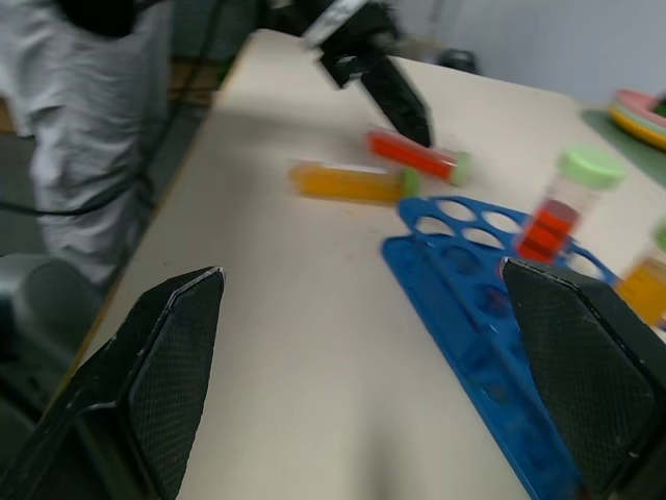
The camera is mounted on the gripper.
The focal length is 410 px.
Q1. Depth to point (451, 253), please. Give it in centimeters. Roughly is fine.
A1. The estimated depth of point (451, 253) from the camera is 27 centimeters.

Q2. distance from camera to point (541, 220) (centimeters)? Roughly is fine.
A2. Looking through the camera, point (541, 220) is about 26 centimeters away.

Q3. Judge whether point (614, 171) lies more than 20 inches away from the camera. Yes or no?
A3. no

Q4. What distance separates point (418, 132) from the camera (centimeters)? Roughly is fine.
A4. From where the picture was taken, point (418, 132) is about 35 centimeters away.

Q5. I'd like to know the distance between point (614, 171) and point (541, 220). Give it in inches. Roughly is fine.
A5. From point (614, 171) to point (541, 220) it is 2 inches.

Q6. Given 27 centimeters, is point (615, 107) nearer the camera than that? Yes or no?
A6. no

